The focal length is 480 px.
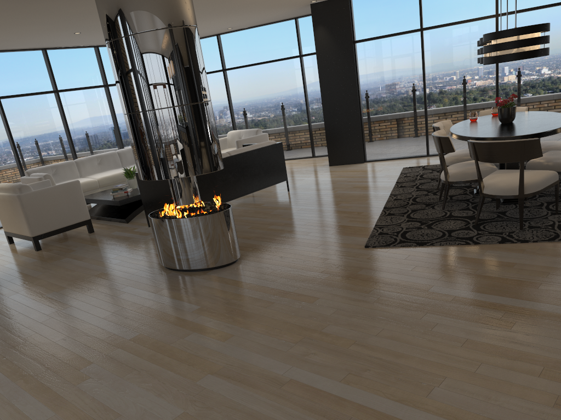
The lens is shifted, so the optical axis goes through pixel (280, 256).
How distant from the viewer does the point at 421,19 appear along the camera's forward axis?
766 centimetres

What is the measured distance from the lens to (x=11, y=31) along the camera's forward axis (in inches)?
255

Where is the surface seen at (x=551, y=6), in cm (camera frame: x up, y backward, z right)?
(365, -704, 395)

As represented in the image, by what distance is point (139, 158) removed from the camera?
435 cm

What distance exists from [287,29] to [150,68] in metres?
6.49

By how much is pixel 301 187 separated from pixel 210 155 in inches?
136

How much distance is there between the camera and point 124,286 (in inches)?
175

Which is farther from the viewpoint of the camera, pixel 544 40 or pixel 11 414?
pixel 544 40

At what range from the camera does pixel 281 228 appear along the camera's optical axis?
551cm

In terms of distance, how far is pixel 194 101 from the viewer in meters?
4.05

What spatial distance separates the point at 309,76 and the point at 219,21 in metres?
2.16

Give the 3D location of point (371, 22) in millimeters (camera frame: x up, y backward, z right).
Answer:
(3865, -7970, 1503)

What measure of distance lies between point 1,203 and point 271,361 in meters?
5.31

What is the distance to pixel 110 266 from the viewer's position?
511 cm

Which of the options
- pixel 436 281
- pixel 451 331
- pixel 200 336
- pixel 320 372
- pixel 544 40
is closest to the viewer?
pixel 320 372

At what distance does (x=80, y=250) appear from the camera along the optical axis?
233 inches

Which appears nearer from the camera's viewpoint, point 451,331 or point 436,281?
point 451,331

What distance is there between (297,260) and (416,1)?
556 centimetres

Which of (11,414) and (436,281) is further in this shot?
(436,281)

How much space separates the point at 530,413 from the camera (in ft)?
6.97

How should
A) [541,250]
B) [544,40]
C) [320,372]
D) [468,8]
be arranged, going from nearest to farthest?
[320,372], [541,250], [544,40], [468,8]

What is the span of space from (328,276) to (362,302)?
580 mm

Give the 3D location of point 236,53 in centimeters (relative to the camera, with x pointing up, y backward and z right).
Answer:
(424, -1009, -91)
